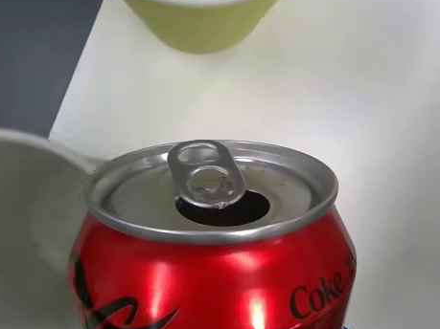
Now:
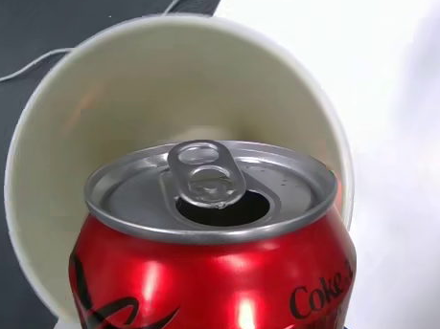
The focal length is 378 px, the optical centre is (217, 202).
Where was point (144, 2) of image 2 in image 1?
out of view
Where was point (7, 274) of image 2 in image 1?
out of view
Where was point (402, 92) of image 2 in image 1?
out of view
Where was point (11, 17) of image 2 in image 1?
out of view
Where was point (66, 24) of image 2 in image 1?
out of view
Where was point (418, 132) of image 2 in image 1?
out of view
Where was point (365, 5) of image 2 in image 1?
out of view
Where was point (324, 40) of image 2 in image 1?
out of view
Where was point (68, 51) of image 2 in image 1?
out of view
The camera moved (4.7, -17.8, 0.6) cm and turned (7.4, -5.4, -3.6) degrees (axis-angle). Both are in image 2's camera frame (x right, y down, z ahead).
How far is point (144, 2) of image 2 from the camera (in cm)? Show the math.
In image 1: out of view, so can't triangulate
Depth by eye: about 112.7 cm
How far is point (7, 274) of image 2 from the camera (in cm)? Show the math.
In image 1: out of view, so can't triangulate
Depth by eye: about 121.2 cm
